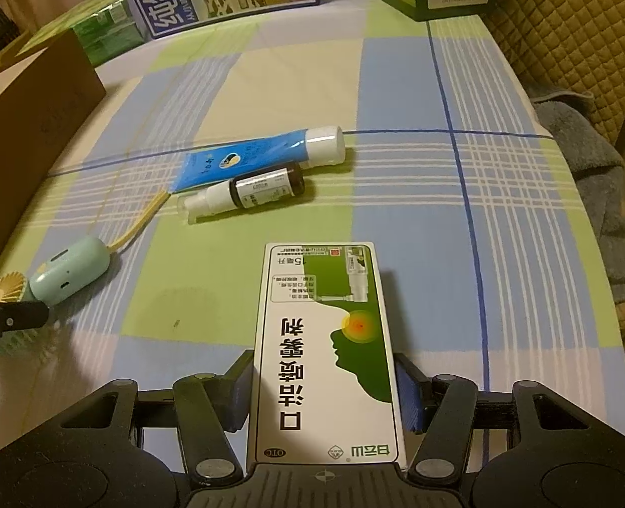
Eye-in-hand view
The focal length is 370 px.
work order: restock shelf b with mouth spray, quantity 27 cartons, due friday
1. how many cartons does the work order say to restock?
it says to restock 27 cartons.
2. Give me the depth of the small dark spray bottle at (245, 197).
roughly 24.7 cm
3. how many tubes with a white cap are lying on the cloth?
just one
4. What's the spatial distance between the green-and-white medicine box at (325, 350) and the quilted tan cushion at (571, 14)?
roughly 70.5 cm
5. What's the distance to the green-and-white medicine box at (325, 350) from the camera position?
roughly 12.9 cm
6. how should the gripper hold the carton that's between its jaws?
squeeze it gently by its two long sides so the thin cardboard doesn't get crushed.
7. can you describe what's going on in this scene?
a black two-jaw gripper is positioned around a box with chinese writing, over a bed or table covered in a checked cloth. a squeeze tube, a little bottle and a pale green gadget with a yellow strap lie further back. there are more packages along the far edge and some quilted fabric on the right.
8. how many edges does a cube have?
twelve edges
